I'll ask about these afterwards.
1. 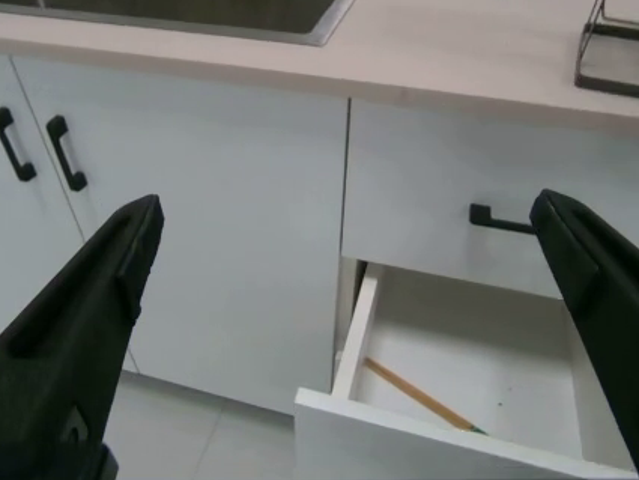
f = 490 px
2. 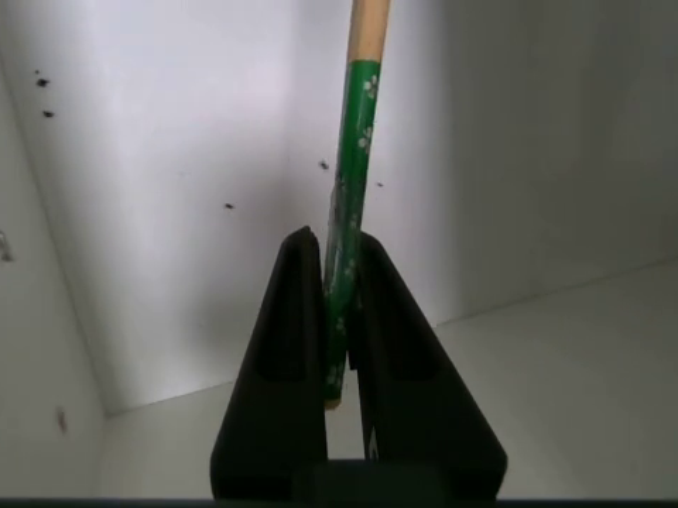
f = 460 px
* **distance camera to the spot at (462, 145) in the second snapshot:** 250 mm
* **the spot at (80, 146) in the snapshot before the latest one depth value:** 602 mm
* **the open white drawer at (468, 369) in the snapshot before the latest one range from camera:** 705 mm
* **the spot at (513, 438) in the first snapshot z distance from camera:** 634 mm
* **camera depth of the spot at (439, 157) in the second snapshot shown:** 247 mm
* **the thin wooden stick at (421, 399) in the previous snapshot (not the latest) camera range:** 669 mm
